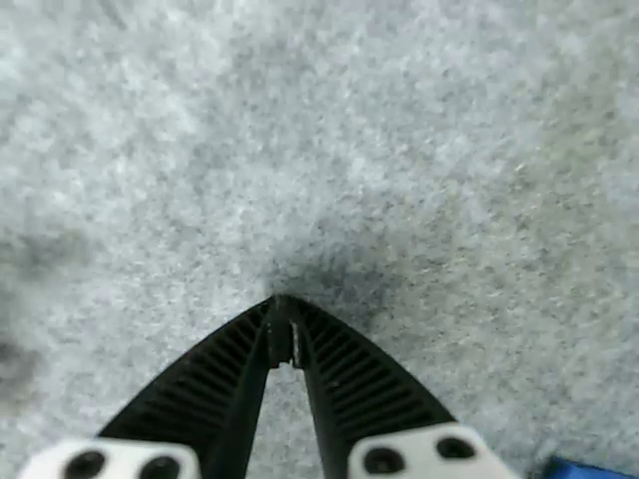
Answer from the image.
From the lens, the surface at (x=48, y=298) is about 13.6 cm away.
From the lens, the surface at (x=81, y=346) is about 14.3 cm away.
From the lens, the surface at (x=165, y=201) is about 12.6 cm away.
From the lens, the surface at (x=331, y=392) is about 9.1 cm away.
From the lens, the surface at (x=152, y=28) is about 11.2 cm away.
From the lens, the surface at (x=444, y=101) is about 11.9 cm away.
